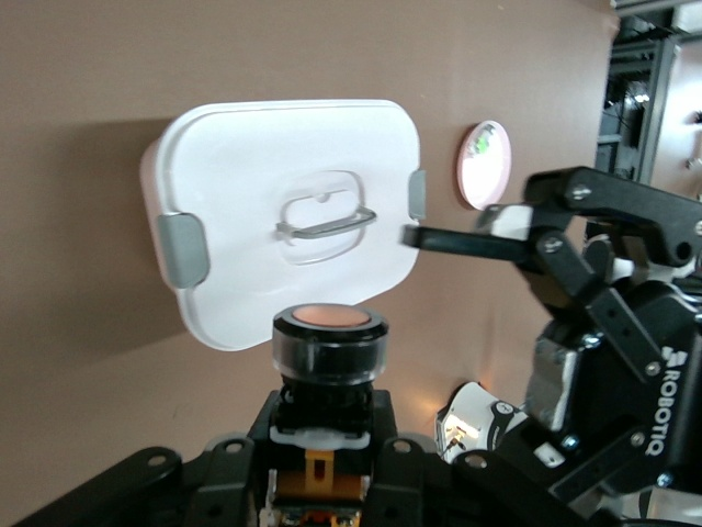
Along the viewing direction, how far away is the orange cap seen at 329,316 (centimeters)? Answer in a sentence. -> The range from the camera to the orange cap seen at 329,316 is 13.6 cm.
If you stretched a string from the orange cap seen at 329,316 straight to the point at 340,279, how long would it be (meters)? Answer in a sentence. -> A string stretched from the orange cap seen at 329,316 to the point at 340,279 would measure 0.364 m.
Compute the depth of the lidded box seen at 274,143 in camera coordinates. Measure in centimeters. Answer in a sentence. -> From the viewpoint of this photo, the lidded box seen at 274,143 is 40.4 cm away.
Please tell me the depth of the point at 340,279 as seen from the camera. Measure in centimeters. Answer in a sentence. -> The distance from the camera to the point at 340,279 is 50.0 cm.
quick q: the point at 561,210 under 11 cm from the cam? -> No.
